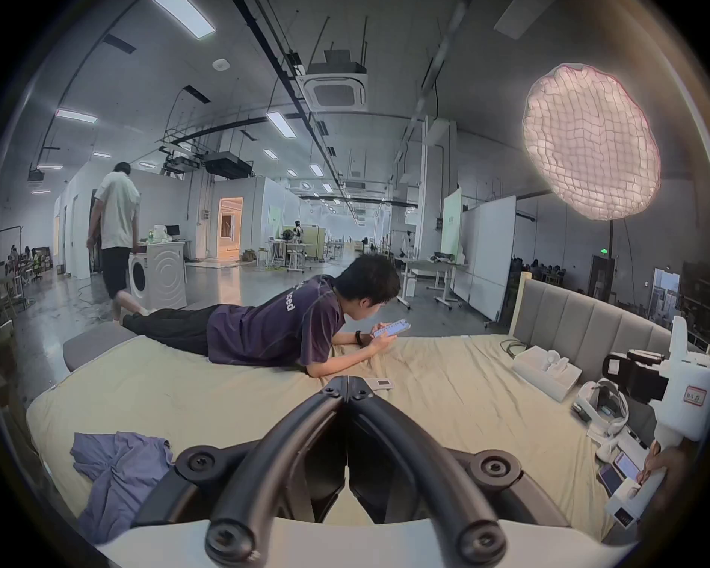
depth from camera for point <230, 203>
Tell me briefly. The camera depth at point <230, 203> is 6.34m.
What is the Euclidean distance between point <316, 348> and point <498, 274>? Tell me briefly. The estimated distance from point <498, 274> to point <316, 348> is 2.86m.
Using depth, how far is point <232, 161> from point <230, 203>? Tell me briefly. Between point <232, 161> and point <230, 203>, the distance is 1.70m.
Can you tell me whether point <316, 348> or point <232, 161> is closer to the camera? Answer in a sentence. Between point <316, 348> and point <232, 161>, the one more in the foreground is point <316, 348>.
